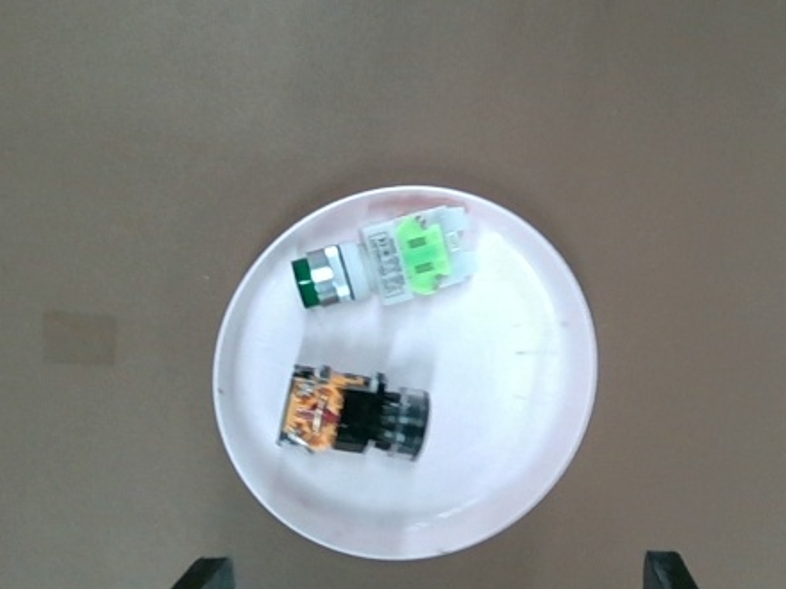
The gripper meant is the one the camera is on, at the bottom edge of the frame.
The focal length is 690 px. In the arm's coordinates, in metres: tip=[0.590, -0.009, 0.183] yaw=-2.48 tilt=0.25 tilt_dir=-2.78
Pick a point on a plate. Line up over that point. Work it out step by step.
Plate: at (517, 356)
Where the gripper would land: (379, 391)
Error right in the picture ≈ 0.073 m
Error up in the picture ≈ 0.006 m
Picture right, in the arm's axes = (cos(yaw), sin(yaw)) = (cos(-2.48), sin(-2.48)) = (-0.789, -0.614)
Picture up, in the arm's axes = (-sin(yaw), cos(yaw)) = (0.614, -0.789)
Move = error right × picture right + error up × picture up = 0.073 × (-0.789, -0.614) + 0.006 × (0.614, -0.789) = (-0.054, -0.050) m
Target = tip + move = (0.590, -0.009) + (-0.054, -0.050) = (0.536, -0.059) m
Distance to move = √((-0.054)² + (-0.050)²) = 0.074 m
Lined up to begin with (within 0.02 m)? 0.074 ≥ 0.02, so no
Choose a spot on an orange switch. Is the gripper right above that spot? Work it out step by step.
Orange switch: at (358, 413)
Where the gripper would land: (379, 391)
Error right in the picture ≈ -0.010 m
Error up in the picture ≈ -0.008 m
Picture right, in the arm's axes = (cos(yaw), sin(yaw)) = (cos(-2.48), sin(-2.48)) = (-0.789, -0.614)
Picture up, in the arm's axes = (-sin(yaw), cos(yaw)) = (0.614, -0.789)
Move = error right × picture right + error up × picture up = -0.010 × (-0.789, -0.614) + (-0.008) × (0.614, -0.789) = (0.003, 0.012) m
Target = tip + move = (0.590, -0.009) + (0.003, 0.012) = (0.593, 0.003) m
Distance to move = √(0.003² + 0.012²) = 0.012 m
Lined up (within 0.02 m)? 0.012 < 0.02, so yes
